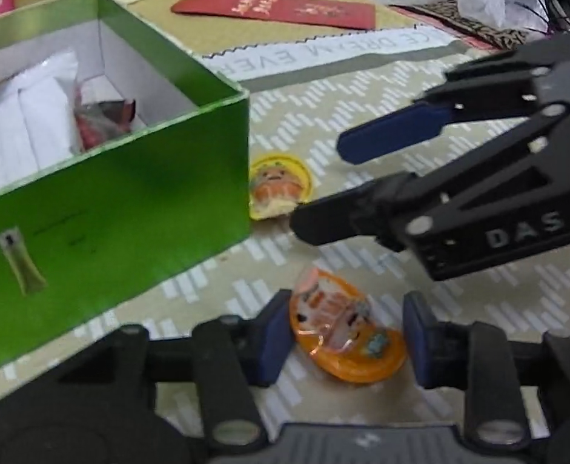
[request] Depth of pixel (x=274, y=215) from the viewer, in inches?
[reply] 8
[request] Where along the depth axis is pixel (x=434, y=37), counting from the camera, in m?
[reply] 0.41
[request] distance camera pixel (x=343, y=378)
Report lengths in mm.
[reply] 146
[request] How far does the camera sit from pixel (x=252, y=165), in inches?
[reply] 8
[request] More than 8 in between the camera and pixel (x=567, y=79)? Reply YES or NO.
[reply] NO
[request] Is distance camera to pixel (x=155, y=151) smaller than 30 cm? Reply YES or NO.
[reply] YES
